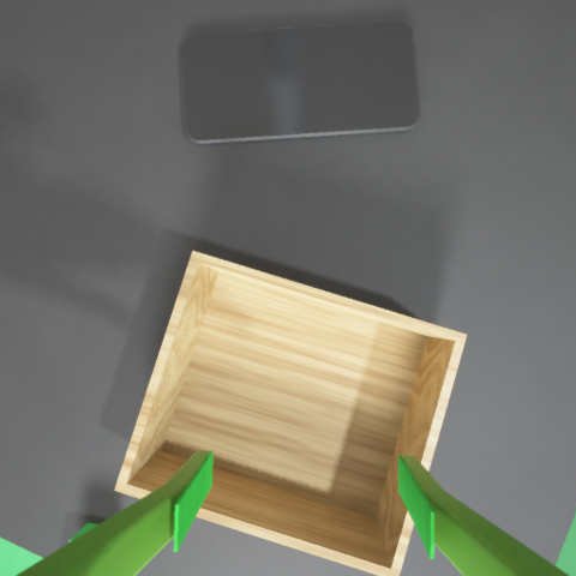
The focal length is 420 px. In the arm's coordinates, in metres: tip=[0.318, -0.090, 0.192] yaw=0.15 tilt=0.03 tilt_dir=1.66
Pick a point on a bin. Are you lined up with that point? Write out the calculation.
Bin: at (294, 411)
Spot straight below the gripper: (306, 399)
Offset right in the image ≈ -0.007 m
Offset up in the image ≈ -0.008 m
Image right, in the arm's axes = (cos(yaw), sin(yaw)) = (cos(0.15), sin(0.15)) = (0.989, 0.149)
Image up, in the arm's axes = (-sin(yaw), cos(yaw)) = (-0.149, 0.989)
Move = offset right * image right + offset up * image up = -0.007 * (0.989, 0.149) + (-0.008) * (-0.149, 0.989) = (-0.006, -0.009) m
Target = tip + move = (0.318, -0.090) + (-0.006, -0.009) = (0.312, -0.099) m
Length of the move = sqrt((-0.006)^2 + (-0.009)^2) = 0.011 m
Lined up (within 0.02 m)? 0.011 < 0.02, so yes
